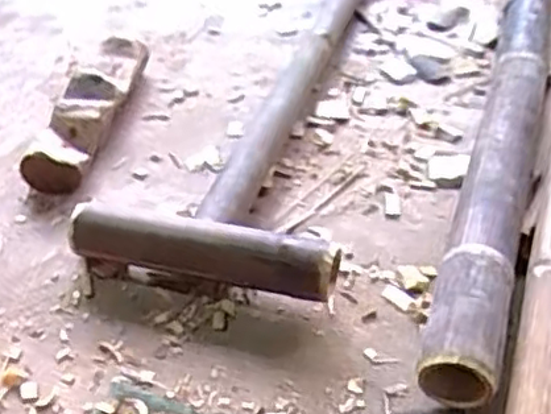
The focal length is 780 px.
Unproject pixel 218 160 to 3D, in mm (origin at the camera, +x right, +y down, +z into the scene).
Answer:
(-68, -55, 927)

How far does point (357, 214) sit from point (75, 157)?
317mm

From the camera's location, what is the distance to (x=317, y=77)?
3.538 ft

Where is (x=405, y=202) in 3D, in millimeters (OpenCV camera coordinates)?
(142, -5, 864)

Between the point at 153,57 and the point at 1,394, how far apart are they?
595 millimetres

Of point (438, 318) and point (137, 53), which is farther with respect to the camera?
point (137, 53)

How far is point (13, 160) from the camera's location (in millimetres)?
897

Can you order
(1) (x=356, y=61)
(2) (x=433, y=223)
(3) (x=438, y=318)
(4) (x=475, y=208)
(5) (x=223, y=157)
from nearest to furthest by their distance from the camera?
(3) (x=438, y=318), (4) (x=475, y=208), (2) (x=433, y=223), (5) (x=223, y=157), (1) (x=356, y=61)

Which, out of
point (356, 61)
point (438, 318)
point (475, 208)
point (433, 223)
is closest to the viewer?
point (438, 318)

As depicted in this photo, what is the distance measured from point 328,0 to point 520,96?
42.0 cm

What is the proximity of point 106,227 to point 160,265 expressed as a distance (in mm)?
62

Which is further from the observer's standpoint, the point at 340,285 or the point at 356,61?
the point at 356,61

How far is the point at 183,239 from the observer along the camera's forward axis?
2.358 feet

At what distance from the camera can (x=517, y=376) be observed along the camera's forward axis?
2.015 feet

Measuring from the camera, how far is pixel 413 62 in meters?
1.083

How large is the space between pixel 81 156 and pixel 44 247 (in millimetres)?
123

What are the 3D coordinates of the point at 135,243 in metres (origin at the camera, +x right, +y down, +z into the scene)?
(-0.130, 0.034, 0.718)

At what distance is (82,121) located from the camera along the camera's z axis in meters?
0.903

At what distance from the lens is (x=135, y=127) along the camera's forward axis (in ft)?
3.190

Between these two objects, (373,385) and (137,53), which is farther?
(137,53)

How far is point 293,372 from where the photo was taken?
0.684m

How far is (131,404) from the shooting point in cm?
64.1

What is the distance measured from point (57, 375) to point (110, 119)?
0.381m
